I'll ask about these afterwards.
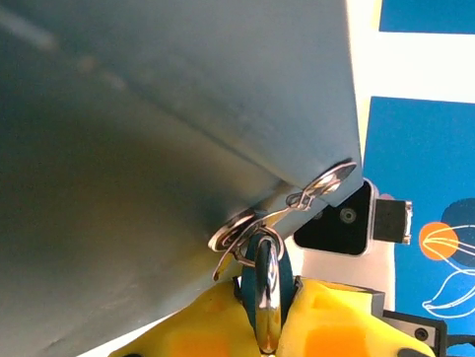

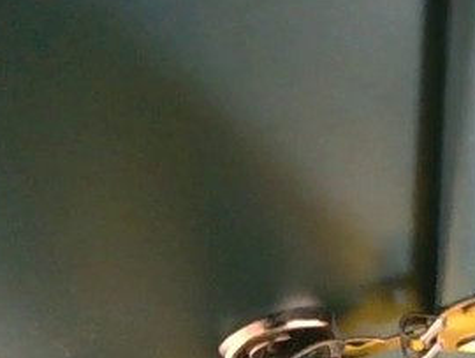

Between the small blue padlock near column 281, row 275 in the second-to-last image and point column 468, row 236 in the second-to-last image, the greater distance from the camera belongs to point column 468, row 236 in the second-to-last image.
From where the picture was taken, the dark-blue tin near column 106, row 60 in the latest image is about 4.2 cm away.
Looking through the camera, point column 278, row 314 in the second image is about 7.6 cm away.
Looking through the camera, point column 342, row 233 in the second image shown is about 6.4 cm away.
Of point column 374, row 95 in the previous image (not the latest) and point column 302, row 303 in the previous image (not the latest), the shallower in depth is point column 302, row 303 in the previous image (not the latest).
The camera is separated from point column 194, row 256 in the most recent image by 6.3 cm.
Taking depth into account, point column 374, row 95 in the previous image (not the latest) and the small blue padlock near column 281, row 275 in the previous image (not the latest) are 63.6 cm apart.
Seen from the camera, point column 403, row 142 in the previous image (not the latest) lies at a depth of 63.7 cm.
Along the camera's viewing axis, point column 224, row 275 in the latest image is 6.7 cm out.
